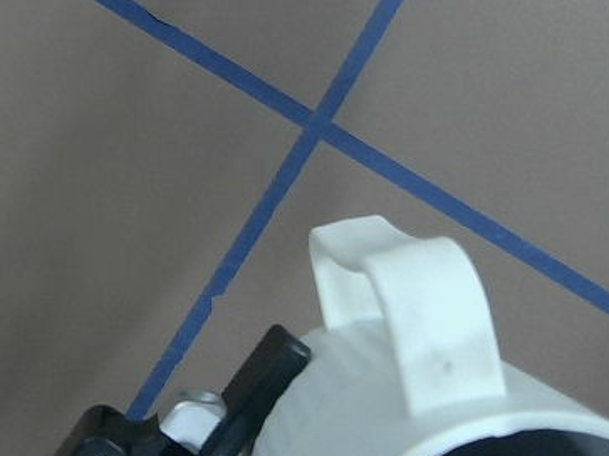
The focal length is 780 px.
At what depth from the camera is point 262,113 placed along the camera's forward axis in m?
0.388

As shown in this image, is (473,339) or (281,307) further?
(281,307)

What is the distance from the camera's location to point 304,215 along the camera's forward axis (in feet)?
1.306

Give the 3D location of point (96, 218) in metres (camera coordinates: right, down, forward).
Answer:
(-0.105, -0.004, 0.387)

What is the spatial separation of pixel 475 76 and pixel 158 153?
162mm

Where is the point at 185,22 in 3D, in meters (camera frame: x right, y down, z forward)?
(-0.058, -0.101, 0.377)

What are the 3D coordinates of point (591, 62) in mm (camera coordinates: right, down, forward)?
(141, -82, 402)

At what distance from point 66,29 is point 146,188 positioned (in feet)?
0.290

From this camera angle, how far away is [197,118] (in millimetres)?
385

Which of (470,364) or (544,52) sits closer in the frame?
(470,364)

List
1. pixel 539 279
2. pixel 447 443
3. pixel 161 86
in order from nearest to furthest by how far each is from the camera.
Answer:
pixel 447 443 < pixel 161 86 < pixel 539 279

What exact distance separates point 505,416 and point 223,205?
255mm

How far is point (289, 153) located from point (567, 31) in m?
0.150

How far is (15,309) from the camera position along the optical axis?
1.277 ft

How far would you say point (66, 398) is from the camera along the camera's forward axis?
39.9cm

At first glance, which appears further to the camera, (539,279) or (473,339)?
(539,279)

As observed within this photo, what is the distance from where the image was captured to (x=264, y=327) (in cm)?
40.5

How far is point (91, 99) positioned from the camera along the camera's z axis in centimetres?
37.7

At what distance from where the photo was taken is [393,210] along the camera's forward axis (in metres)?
0.403

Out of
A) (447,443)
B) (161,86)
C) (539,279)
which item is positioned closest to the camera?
(447,443)

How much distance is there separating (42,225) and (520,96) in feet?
0.815

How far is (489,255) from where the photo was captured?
1.350 feet
